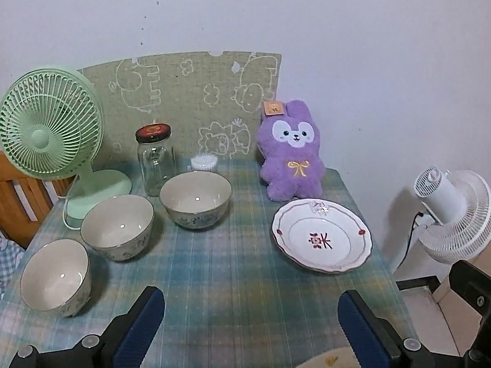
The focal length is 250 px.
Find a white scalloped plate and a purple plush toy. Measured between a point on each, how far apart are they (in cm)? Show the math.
White scalloped plate: at (319, 233), depth ≈ 44.3 cm
Purple plush toy: at (289, 138), depth ≈ 48.3 cm
Offset across the image ≈ 19.2 cm
Depth offset = 48.3 − 44.3 = 4.0 cm
Straight-line distance = √(offset across the image² + depth offset²) = √(19.2² + 4.0²) = 19.6 cm
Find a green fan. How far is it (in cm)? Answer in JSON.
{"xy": [50, 114], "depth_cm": 27.2}
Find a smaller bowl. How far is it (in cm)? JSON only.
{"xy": [117, 228], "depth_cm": 39.4}
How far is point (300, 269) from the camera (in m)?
0.390
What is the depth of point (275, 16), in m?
0.394
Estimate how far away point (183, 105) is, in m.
0.517
